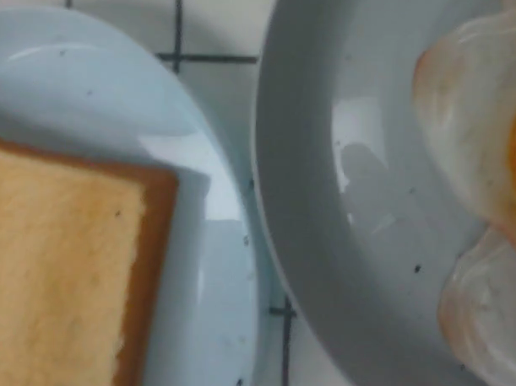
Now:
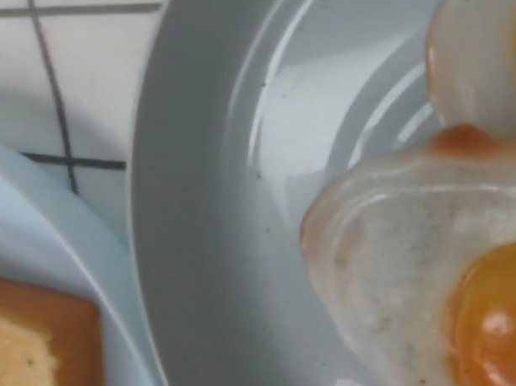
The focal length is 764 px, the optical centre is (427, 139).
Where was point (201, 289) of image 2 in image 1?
[297, 131]
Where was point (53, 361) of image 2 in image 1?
[142, 209]
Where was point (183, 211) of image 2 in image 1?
[295, 69]
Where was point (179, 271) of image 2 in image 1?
[284, 114]
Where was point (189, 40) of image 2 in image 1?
out of view
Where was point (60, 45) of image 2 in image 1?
out of view
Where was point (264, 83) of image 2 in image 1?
out of view
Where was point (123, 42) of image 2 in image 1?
out of view
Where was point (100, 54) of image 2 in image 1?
out of view
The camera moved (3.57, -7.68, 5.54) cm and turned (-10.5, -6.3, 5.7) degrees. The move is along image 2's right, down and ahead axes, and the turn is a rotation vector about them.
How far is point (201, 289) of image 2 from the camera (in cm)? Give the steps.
Match in image 1: (297, 131)
Lens distortion: small
Without the rotation = (297, 131) rotated by (10.5, 6.3, -5.7) degrees = (374, -1)
Parallax in y = -1 - 289 = -290 px
Pixels from centre = -1 - 139 = -140 px
Depth = (focal length · move down - pixels from centre · move ahead) / parallax = (764 · (-7.68) - (-140) · 5.54) / (-290) = (-5867.52 - (-775.6)) / (-290) = -5091.92 / (-290) = 17.6 cm
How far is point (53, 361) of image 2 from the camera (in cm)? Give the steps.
Match in image 1: (142, 209)
Lens distortion: small
Without the rotation = (142, 209) rotated by (10.5, 6.3, -5.7) degrees = (236, 92)
Parallax in y = 92 - 361 = -269 px
Pixels from centre = 92 - 139 = -47 px
Depth = (focal length · move down - pixels from centre · move ahead) / parallax = (764 · (-7.68) - (-47) · 5.54) / (-269) = (-5867.52 - (-260.38)) / (-269) = -5607.14 / (-269) = 20.8 cm
